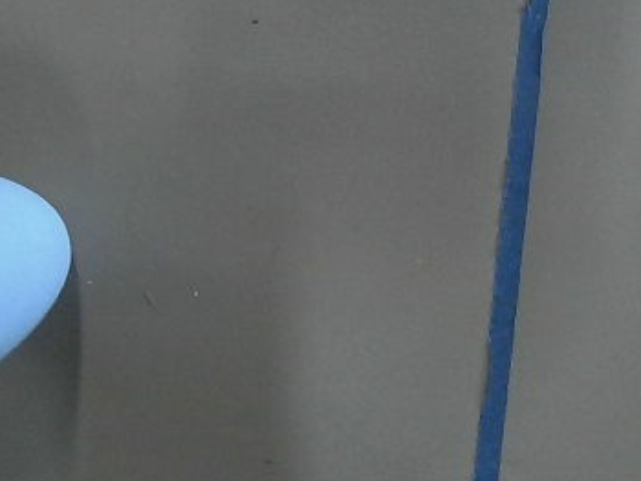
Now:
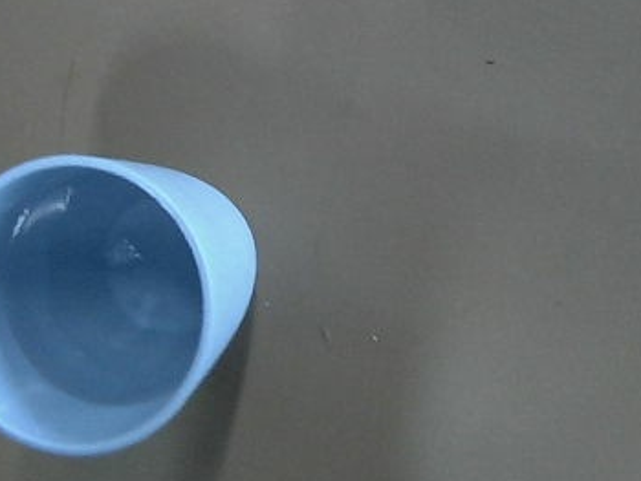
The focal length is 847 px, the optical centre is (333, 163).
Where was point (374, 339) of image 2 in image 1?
[196, 295]
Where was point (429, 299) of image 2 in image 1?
[239, 248]
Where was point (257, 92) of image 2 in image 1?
[45, 85]
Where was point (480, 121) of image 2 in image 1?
[255, 76]
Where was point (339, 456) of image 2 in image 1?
[183, 411]
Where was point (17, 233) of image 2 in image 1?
out of view
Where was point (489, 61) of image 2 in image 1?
[253, 19]
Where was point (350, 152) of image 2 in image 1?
[142, 126]
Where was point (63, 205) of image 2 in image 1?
out of view
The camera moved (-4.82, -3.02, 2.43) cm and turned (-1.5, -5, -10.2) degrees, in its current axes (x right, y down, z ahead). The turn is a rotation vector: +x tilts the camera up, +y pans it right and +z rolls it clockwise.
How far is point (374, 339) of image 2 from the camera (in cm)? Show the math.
Match in image 1: (196, 295)
Lens distortion: small
With the camera's turn undone = (196, 295) rotated by (1.5, 5, 10.2) degrees = (252, 252)
Disparity in x = 252 − 374 = -122 px
Pixels from centre = 252 − 333 = -81 px
Depth = (focal length × move right − pixels from centre × move ahead) ÷ disparity = (847 × (-4.82) − (-81) × 2.43) ÷ (-122) = (-4082.54 − (-196.83)) ÷ (-122) = -3885.71 ÷ (-122) = 31.9 cm
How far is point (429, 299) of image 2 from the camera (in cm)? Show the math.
Match in image 1: (239, 248)
Lens distortion: small
With the camera's turn undone = (239, 248) rotated by (1.5, 5, 10.2) degrees = (302, 214)
Disparity in x = 302 − 429 = -127 px
Pixels from centre = 302 − 333 = -31 px
Depth = (focal length × move right − pixels from centre × move ahead) ÷ disparity = (847 × (-4.82) − (-31) × 2.43) ÷ (-127) = (-4082.54 − (-75.33)) ÷ (-127) = -4007.21 ÷ (-127) = 31.6 cm
